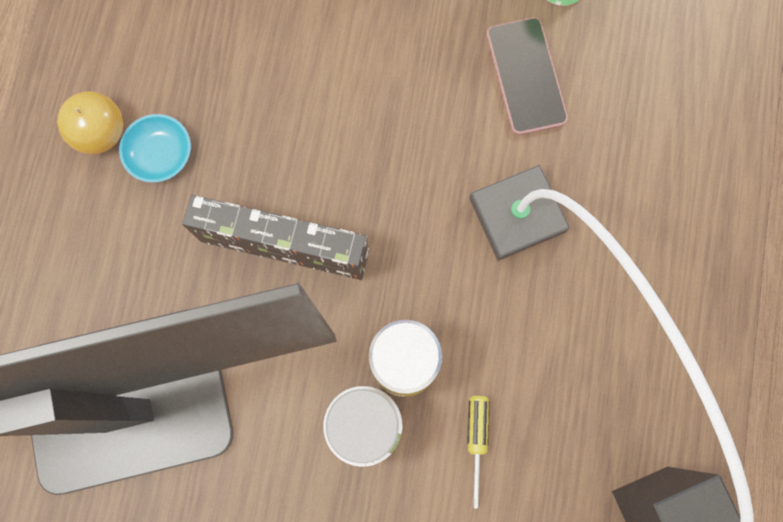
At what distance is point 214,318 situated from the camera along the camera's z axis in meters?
0.53

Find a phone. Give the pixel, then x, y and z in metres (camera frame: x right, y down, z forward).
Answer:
[526, 76], at (0.164, -0.224, 0.991)

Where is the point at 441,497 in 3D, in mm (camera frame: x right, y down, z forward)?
(56, 261, 903)

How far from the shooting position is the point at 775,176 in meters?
1.69

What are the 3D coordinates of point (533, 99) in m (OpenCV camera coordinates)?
(0.171, -0.195, 0.985)

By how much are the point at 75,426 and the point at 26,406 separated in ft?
0.35

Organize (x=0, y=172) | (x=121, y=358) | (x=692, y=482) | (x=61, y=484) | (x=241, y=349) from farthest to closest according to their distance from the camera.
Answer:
(x=0, y=172) > (x=61, y=484) > (x=692, y=482) > (x=241, y=349) > (x=121, y=358)

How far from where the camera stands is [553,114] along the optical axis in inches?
38.62

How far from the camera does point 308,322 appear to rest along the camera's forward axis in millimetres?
650

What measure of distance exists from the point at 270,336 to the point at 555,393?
39.0 cm

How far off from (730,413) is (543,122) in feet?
1.30

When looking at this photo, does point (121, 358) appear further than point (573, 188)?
No

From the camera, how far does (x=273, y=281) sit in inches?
37.48

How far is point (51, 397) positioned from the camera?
2.139 ft

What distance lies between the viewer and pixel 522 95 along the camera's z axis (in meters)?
0.99

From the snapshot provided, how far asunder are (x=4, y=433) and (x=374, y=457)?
1.109ft

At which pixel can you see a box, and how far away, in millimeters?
[276, 236], 871 millimeters

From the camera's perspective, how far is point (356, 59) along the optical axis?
1006 millimetres

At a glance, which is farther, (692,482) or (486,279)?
(486,279)
